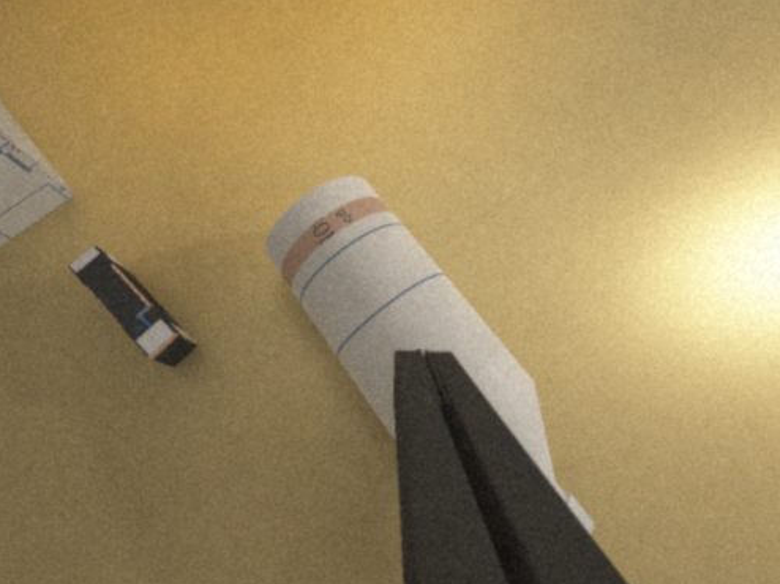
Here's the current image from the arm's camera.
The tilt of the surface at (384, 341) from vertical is 64 degrees.
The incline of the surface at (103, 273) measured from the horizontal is 1 degree.
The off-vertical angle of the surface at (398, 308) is 87 degrees.
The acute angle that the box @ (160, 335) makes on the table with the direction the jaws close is 42 degrees.
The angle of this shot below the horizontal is 73 degrees.
